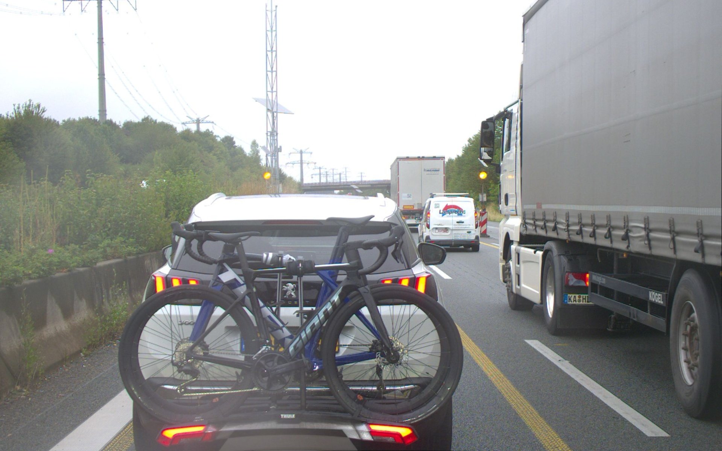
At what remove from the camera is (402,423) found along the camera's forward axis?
6.08 meters

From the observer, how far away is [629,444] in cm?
823

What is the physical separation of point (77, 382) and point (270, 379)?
5.35 meters

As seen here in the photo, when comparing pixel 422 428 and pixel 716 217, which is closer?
pixel 422 428

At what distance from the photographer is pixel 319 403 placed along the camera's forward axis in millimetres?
6118

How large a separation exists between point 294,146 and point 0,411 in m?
59.3

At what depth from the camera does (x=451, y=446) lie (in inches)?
284

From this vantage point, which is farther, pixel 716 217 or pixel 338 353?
pixel 716 217

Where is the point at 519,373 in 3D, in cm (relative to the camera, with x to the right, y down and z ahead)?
(147, 138, 1175)

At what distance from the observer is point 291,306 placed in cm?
664

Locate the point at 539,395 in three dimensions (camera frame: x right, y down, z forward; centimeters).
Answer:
(145, 139, 1031)

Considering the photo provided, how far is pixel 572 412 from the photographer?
31.1 ft

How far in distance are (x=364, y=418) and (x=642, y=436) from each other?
297cm

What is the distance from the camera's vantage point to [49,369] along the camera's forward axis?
10.7m

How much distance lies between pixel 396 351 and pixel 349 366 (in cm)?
26

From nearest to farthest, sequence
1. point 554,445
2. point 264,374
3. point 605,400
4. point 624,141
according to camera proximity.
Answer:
1. point 264,374
2. point 554,445
3. point 605,400
4. point 624,141

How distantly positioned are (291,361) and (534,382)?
483 centimetres

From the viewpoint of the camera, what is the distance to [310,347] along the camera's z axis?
20.1 ft

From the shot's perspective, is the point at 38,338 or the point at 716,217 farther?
the point at 38,338

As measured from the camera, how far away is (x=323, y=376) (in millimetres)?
6286

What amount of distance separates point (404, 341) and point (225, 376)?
3.12 feet

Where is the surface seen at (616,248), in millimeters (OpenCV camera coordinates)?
(2316, 242, 11585)

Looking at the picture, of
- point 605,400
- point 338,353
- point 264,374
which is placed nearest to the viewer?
point 264,374
